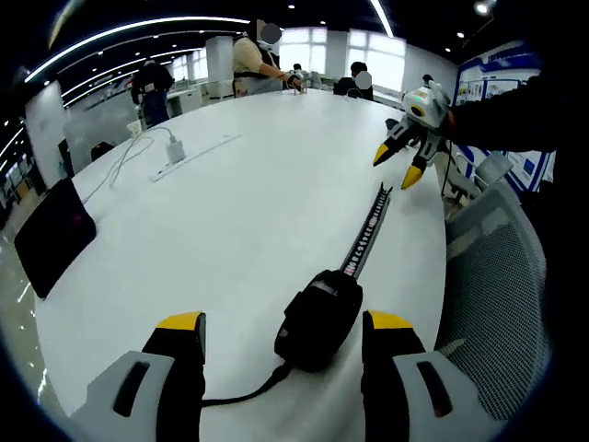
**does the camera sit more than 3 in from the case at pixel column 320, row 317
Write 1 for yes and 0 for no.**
1

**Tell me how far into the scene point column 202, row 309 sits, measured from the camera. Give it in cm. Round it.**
19 cm

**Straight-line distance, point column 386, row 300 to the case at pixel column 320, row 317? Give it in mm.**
140 mm

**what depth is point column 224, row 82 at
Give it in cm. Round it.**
391 cm

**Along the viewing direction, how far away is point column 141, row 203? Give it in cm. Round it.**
31 cm

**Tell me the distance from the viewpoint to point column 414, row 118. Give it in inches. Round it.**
10 in

